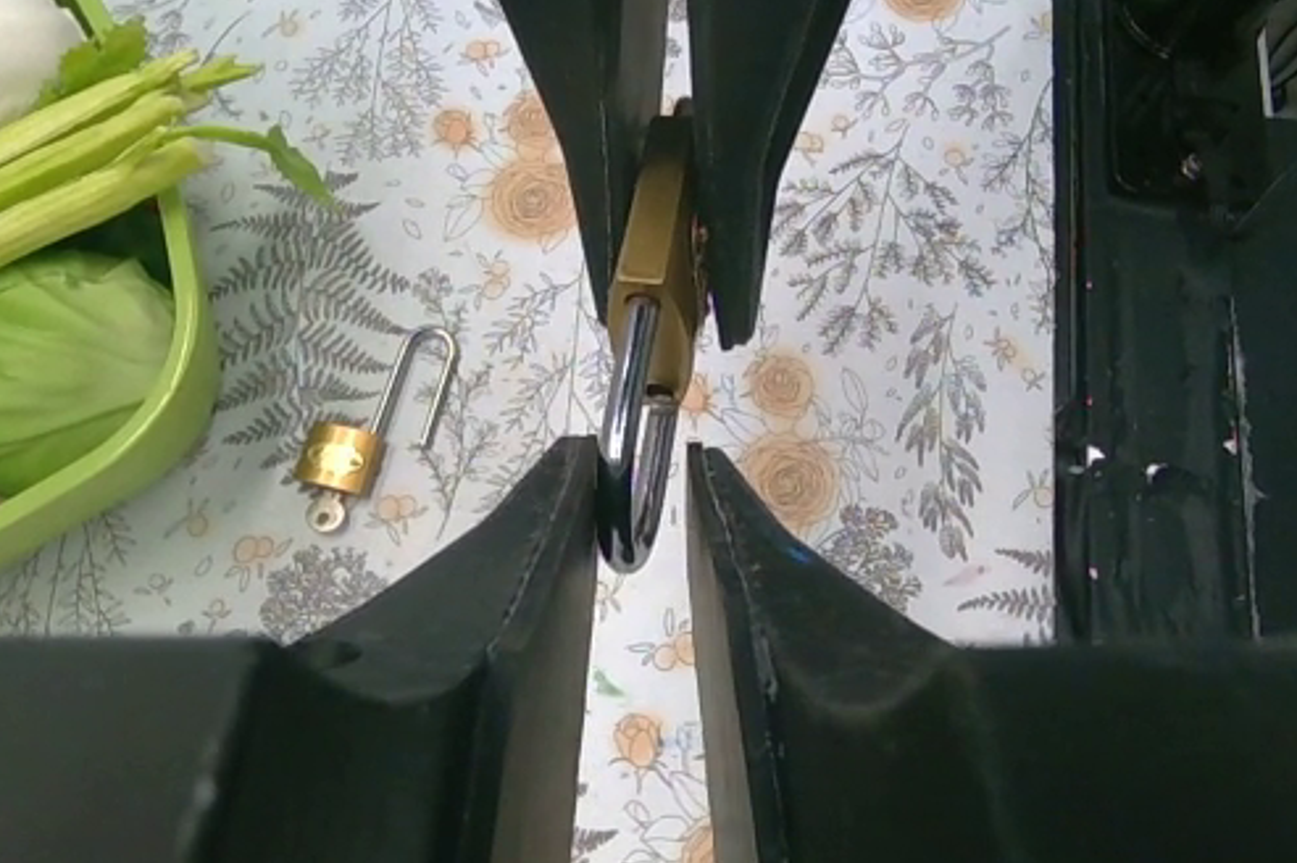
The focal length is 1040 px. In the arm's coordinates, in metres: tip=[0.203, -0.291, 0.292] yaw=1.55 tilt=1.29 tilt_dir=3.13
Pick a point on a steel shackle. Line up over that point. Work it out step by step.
Steel shackle: at (635, 451)
Where the gripper would land: (640, 465)
Gap right in the image ≈ 0.000 m
Gap up in the image ≈ -0.002 m
Image right, in the arm's axes = (cos(yaw), sin(yaw)) = (cos(1.55), sin(1.55)) = (0.021, 1.000)
Image up, in the arm's axes = (-sin(yaw), cos(yaw)) = (-1.000, 0.021)
Move = gap right * image right + gap up * image up = 0.000 * (0.021, 1.000) + (-0.002) * (-1.000, 0.021) = (0.002, 0.000) m
Goal = tip + move = (0.203, -0.291) + (0.002, 0.000) = (0.205, -0.291) m
Distance to move = sqrt(0.002^2 + 0.000^2) = 0.002 m
Lined up already (within 0.02 m)? 0.002 < 0.02, so yes
